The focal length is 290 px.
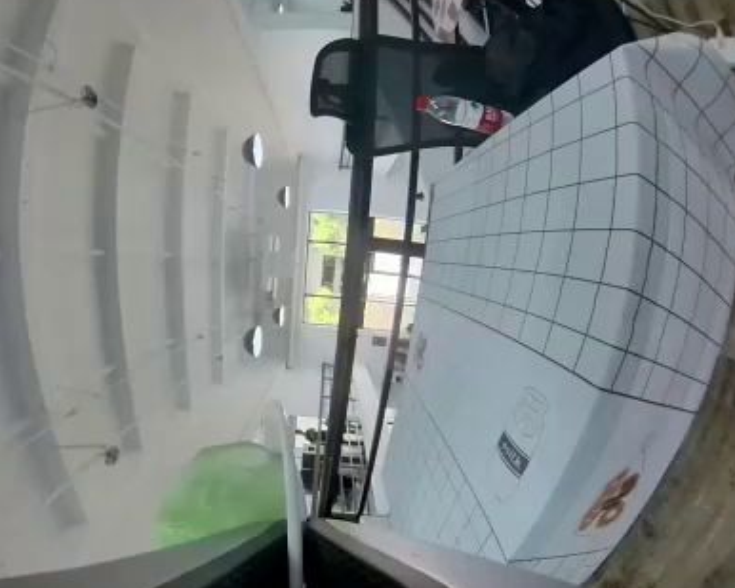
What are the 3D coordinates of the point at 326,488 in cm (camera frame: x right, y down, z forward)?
(-17.0, 93.6, 118.1)

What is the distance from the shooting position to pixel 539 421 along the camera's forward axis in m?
0.379

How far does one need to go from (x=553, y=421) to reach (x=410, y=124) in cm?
90.9

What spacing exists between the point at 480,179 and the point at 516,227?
0.213 m

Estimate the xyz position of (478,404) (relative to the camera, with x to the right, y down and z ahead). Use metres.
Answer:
(0.233, 0.211, 0.552)

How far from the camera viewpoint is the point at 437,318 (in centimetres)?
86.6

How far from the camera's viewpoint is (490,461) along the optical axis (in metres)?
0.460

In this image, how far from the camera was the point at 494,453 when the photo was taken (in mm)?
456

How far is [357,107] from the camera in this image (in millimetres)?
932

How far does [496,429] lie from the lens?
47.5 cm

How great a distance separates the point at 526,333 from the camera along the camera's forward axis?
1.512 ft

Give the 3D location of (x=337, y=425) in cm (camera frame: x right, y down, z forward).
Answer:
(-11.5, 56.8, 116.3)

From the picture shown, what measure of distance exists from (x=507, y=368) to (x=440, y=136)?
743 mm

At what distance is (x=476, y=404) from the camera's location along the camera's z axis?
0.559 m

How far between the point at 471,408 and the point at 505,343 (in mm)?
164

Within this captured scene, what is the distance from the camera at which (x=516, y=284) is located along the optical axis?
1.685ft

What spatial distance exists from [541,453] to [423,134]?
912mm

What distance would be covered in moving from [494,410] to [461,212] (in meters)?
0.507
